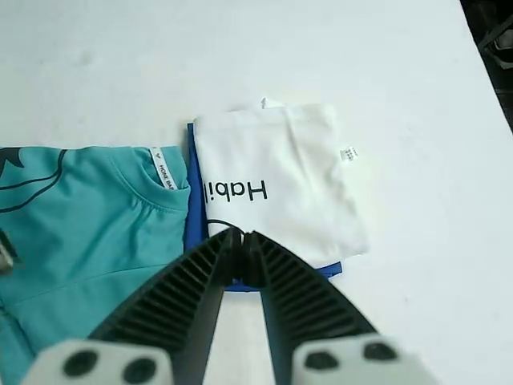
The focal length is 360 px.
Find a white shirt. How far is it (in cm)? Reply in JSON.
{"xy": [272, 184], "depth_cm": 34.0}
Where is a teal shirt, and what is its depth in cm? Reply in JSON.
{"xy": [81, 233], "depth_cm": 29.4}
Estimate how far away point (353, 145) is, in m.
0.42
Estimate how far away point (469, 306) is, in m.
0.38
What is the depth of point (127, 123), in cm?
36.7
